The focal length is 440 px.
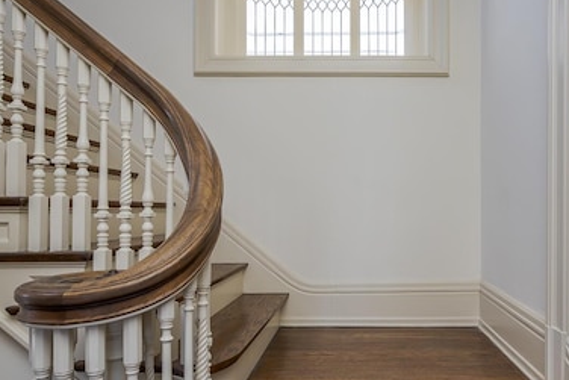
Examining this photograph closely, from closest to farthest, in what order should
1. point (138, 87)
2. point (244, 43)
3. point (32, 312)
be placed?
point (32, 312) < point (138, 87) < point (244, 43)

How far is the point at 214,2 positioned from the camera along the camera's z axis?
266cm

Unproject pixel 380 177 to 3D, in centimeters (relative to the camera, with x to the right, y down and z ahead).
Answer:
(56, -7, 243)

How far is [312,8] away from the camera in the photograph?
280cm

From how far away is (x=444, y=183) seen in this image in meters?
2.37

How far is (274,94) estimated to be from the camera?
2552 mm

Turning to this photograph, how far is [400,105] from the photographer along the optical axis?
243cm

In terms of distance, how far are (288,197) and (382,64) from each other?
3.03 feet

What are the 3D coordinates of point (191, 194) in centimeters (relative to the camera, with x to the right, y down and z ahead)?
(-23, 1, 118)

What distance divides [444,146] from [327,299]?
109 centimetres

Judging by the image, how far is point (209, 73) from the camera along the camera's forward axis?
2.61 metres

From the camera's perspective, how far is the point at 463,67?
2372mm

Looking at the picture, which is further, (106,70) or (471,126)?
(471,126)

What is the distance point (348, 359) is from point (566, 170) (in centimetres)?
115

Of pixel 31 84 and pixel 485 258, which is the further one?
pixel 31 84

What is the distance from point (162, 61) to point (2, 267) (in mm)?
1494

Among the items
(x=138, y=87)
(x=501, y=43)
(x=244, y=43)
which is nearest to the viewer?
(x=138, y=87)

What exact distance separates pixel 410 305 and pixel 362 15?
180cm

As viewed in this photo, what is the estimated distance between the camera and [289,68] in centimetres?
253

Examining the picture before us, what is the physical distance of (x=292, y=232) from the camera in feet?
8.19

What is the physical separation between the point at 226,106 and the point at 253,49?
19.0 inches

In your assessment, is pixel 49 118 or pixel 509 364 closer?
pixel 509 364

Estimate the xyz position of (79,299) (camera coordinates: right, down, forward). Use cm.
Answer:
(-40, 22, 95)
